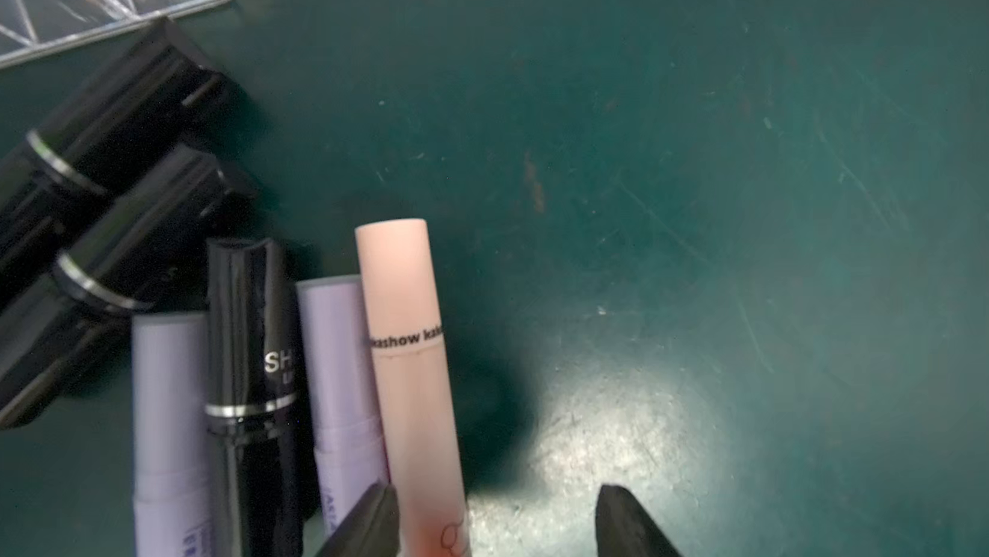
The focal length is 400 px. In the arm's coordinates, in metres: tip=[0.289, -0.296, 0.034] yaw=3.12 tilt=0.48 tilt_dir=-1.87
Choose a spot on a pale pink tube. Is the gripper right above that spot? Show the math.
Pale pink tube: pixel (412, 407)
Where the gripper would land: (485, 458)
Offset right in the picture: about -0.021 m
Offset up in the picture: about 0.020 m
Picture right, in the arm's axes = (cos(yaw), sin(yaw)) = (cos(3.12), sin(3.12)) = (-1.000, 0.022)
Picture up, in the arm's axes = (-sin(yaw), cos(yaw)) = (-0.022, -1.000)
Move = offset right * picture right + offset up * picture up = -0.021 * (-1.000, 0.022) + 0.020 * (-0.022, -1.000) = (0.021, -0.020) m
Goal = tip + move = (0.289, -0.296) + (0.021, -0.020) = (0.310, -0.316) m
Distance to move = sqrt(0.021^2 + (-0.020)^2) = 0.029 m
Lined up (within 0.02 m)? 0.029 >= 0.02, so no
